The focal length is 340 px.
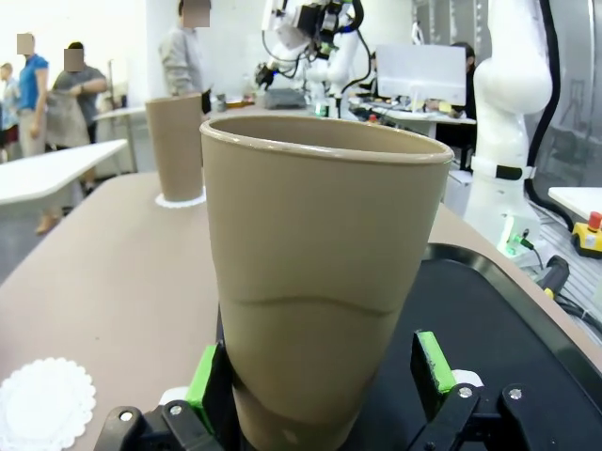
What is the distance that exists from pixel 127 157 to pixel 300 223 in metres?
3.917

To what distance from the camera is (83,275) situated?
1.051 ft

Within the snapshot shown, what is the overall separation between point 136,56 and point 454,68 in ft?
9.544

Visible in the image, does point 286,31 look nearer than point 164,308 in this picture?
No

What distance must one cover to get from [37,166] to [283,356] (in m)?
1.228

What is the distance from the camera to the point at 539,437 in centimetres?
6.3

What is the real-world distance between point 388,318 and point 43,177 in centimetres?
102.5

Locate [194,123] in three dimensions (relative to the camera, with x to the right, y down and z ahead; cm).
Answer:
(-15.2, -15.3, 45.8)

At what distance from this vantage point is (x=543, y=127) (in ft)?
1.621

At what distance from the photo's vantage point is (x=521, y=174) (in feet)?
1.782

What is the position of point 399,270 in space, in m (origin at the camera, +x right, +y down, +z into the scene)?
(0.026, 0.010, 0.088)

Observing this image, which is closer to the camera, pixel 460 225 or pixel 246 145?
pixel 246 145

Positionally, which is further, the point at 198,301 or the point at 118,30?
the point at 118,30

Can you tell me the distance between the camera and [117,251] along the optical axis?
36.9cm

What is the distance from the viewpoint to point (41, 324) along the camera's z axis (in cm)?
24.3

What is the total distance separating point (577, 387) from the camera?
6.70 inches

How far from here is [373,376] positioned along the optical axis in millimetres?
123

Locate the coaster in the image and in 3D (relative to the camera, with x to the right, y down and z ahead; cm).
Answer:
[46, 405], at (-17.7, 12.2, 16.9)

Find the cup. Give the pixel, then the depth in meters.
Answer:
[320, 283], 0.083 meters
